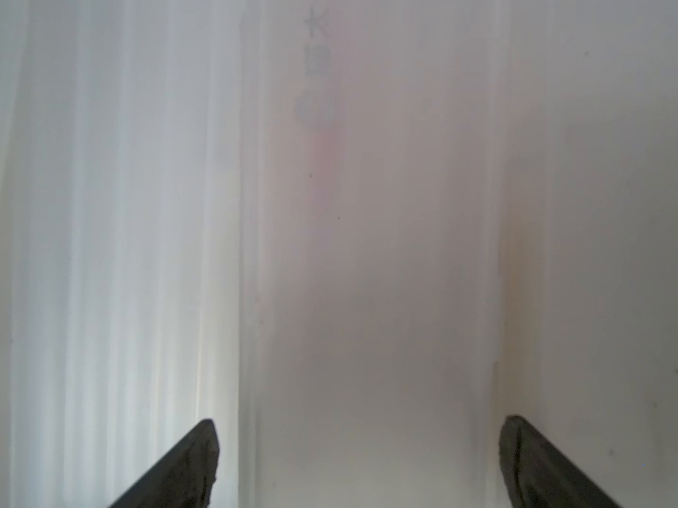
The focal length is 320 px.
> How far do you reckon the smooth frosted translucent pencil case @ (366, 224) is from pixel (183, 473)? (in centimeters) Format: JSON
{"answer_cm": 7.8}
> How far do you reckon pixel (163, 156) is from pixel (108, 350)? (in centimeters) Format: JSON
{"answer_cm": 6.4}
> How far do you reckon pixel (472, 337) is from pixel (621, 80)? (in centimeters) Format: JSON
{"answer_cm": 8.7}
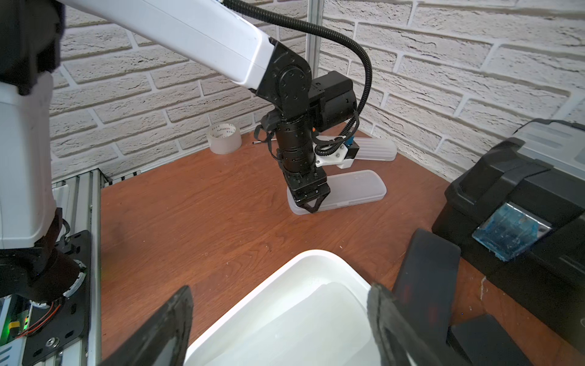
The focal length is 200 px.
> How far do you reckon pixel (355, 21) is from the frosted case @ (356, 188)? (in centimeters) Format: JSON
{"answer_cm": 46.4}
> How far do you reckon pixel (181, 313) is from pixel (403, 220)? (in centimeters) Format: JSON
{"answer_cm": 44.4}
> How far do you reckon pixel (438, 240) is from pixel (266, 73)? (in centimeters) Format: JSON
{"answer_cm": 37.8}
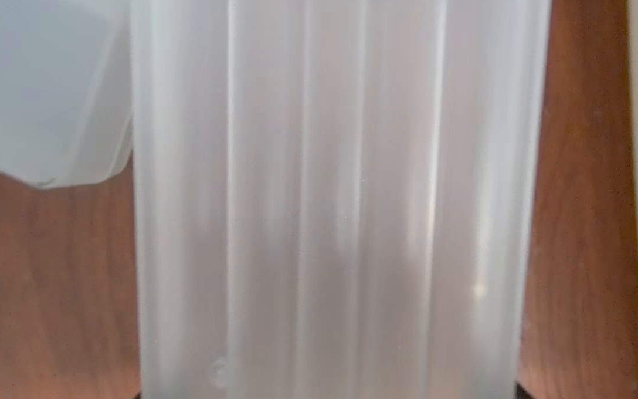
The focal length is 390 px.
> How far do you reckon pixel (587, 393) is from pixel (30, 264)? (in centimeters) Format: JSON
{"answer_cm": 18.0}
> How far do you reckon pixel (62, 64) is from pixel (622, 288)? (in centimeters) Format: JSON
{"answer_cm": 16.3}
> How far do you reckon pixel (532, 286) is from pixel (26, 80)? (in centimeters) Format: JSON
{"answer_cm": 14.6}
